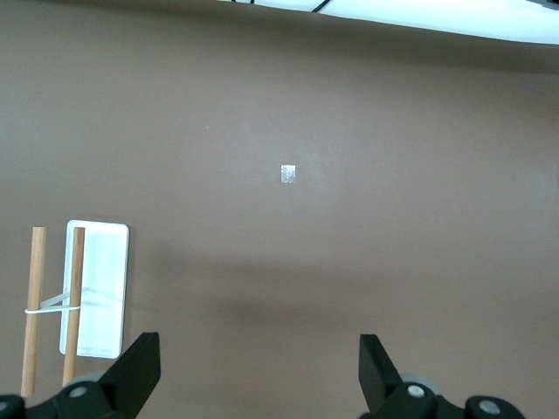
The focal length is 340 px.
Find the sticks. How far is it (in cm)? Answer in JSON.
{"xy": [35, 305], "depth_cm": 46.7}
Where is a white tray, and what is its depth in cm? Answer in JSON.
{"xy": [109, 263], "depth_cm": 59.9}
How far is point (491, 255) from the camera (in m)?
0.60
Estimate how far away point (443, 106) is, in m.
0.59
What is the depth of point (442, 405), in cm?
10.2
